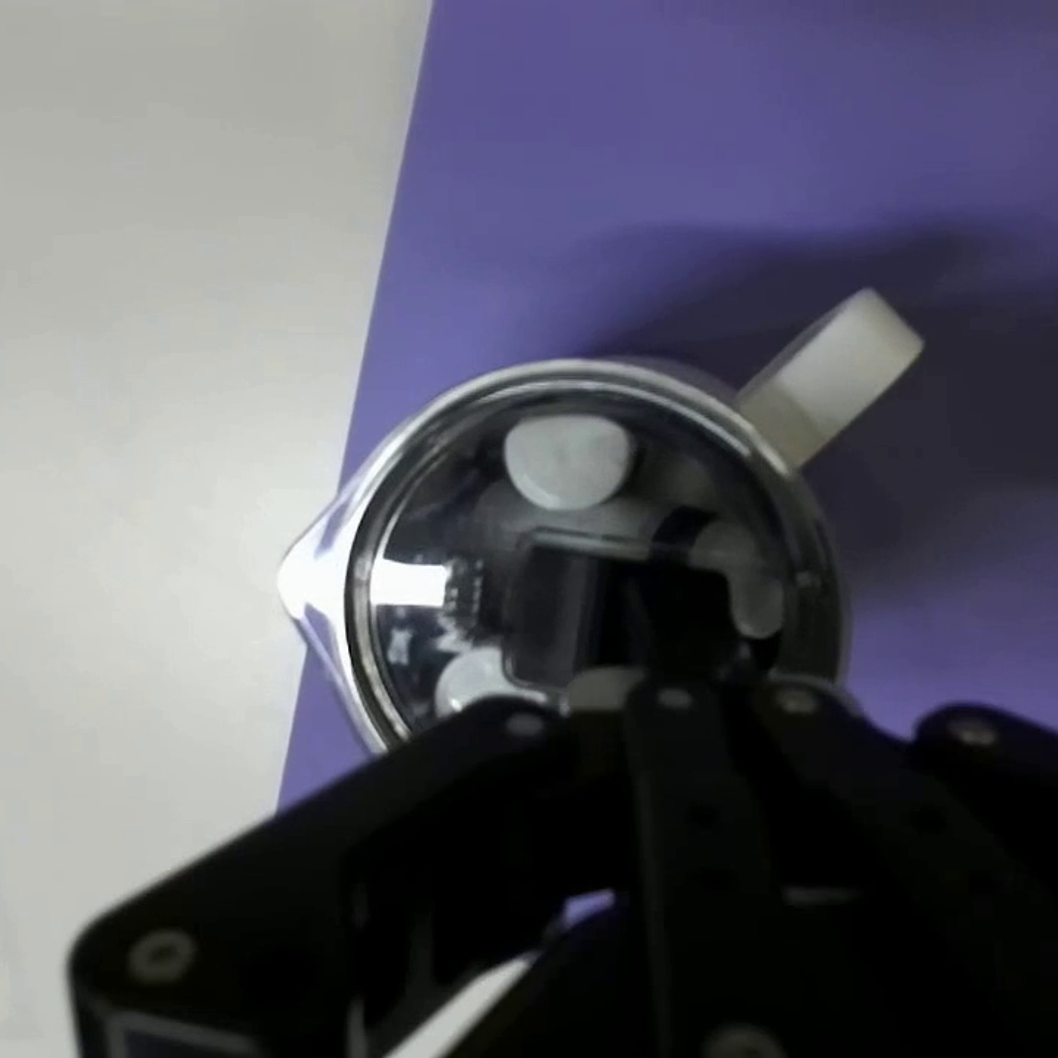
Determine the length of the handle at x=836, y=369.
Answer:
around 0.03 m
What is the distance between the camera and the lid at x=418, y=648?
Answer:
around 0.19 m
Between the handle at x=836, y=369 and the lid at x=418, y=648, what's the distance?
Answer:
around 0.08 m
